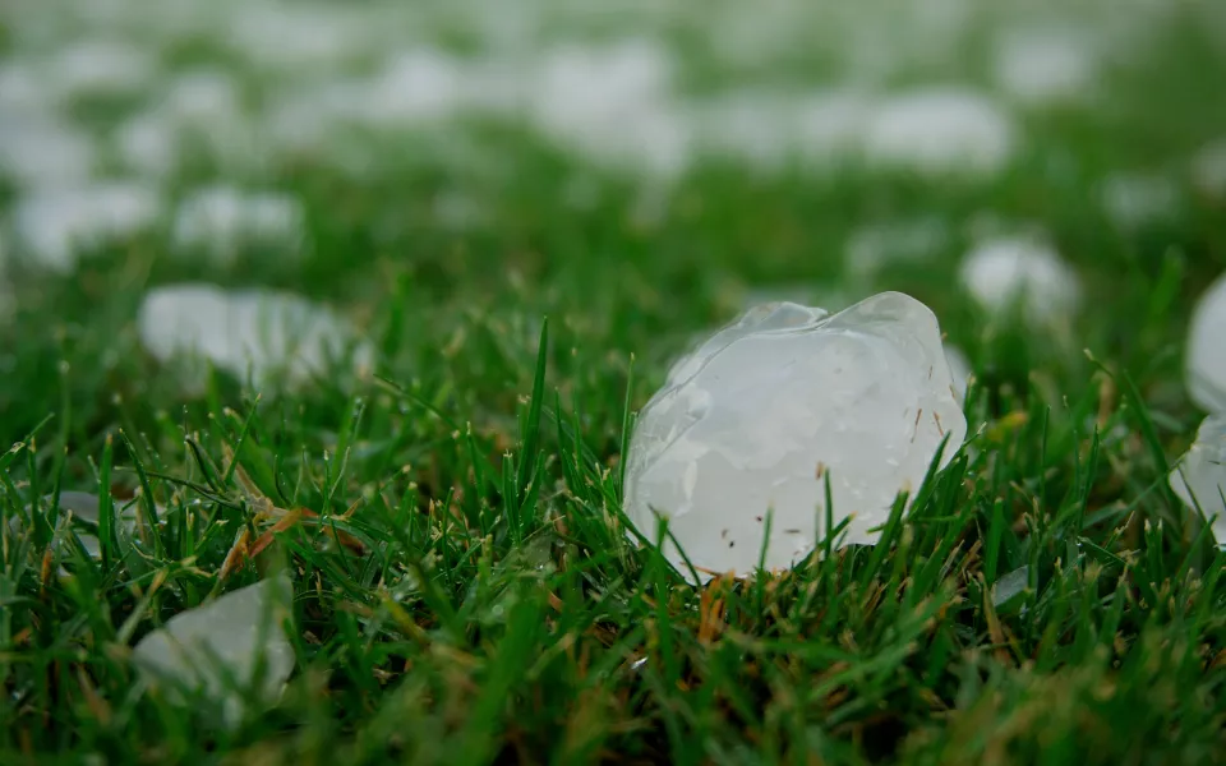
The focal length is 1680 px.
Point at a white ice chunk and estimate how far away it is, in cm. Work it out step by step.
Location: (792, 430)
Edges: (631, 517), (940, 351)
Apparent size = √((940 − 631)² + (517 − 351)²) = 351 px
Actual size ≈ 4.8 cm
Depth = focal length × actual size / apparent size = 1680 × 4.8 / 351 = 23.0 cm
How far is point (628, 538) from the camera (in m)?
0.242
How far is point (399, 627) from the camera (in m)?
0.231
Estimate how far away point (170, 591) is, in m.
0.237
